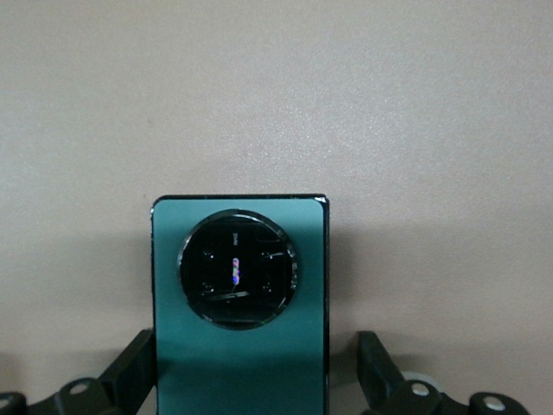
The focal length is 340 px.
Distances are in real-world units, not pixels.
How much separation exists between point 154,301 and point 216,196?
0.152 ft

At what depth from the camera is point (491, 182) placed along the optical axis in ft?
0.443

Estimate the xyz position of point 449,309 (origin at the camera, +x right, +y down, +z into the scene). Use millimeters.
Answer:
(71, 41, 138)

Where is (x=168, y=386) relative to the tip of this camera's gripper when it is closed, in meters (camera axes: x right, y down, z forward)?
(-0.032, 0.005, -0.037)

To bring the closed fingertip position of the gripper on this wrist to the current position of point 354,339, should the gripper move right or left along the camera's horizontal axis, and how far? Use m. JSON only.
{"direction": "right", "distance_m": 0.042}

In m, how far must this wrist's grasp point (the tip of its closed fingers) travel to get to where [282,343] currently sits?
0.045

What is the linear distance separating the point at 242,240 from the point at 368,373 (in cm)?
7.2

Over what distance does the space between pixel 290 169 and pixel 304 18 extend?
0.061 meters

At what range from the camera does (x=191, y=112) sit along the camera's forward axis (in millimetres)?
139

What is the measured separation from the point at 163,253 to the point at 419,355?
11.2cm

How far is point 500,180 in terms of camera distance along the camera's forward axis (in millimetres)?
135

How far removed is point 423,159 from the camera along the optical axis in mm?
136

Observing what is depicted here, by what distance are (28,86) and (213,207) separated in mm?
100

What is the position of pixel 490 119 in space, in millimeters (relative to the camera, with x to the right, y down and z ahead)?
(85, -37, 134)

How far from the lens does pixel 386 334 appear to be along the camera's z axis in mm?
140

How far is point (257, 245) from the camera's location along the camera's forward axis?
0.116 m

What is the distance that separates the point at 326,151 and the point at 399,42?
0.053 meters

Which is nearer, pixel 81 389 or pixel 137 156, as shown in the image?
pixel 81 389

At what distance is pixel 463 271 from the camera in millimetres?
137

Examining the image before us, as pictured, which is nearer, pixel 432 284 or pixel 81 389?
pixel 81 389

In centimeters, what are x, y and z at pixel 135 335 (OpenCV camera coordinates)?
(-6.3, 5.4, 14.5)

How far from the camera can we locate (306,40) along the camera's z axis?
0.444ft

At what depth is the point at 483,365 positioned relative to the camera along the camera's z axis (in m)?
0.138
